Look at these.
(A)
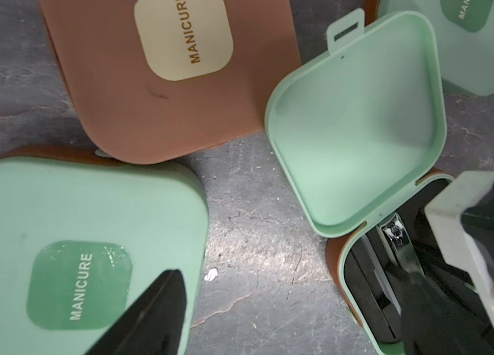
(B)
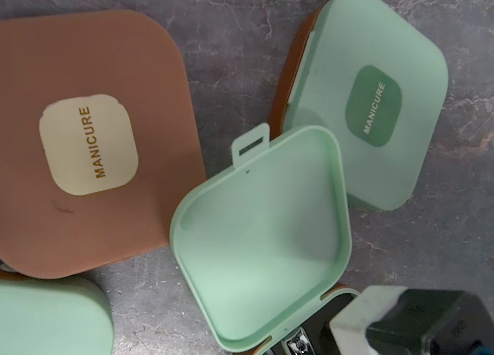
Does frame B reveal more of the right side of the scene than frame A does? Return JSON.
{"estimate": "yes"}

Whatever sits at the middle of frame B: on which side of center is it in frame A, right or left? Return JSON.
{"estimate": "right"}

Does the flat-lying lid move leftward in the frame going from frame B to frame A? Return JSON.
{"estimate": "no"}

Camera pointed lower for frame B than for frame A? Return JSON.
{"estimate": "no"}

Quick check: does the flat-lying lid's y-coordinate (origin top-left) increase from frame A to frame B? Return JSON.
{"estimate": "yes"}

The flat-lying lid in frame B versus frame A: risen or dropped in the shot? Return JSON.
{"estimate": "dropped"}

